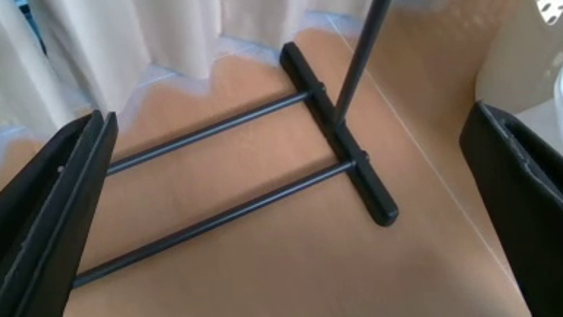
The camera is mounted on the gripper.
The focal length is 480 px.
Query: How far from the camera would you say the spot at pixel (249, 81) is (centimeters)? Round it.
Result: Close to 98cm.
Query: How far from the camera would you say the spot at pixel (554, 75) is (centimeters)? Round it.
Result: Close to 71cm.
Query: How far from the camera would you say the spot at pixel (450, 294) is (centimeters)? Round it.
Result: Close to 81cm.
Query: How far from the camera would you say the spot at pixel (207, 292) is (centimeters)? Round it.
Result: Close to 78cm.
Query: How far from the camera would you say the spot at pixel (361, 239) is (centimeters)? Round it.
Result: Close to 84cm.
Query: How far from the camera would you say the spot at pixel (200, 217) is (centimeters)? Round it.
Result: Close to 84cm.
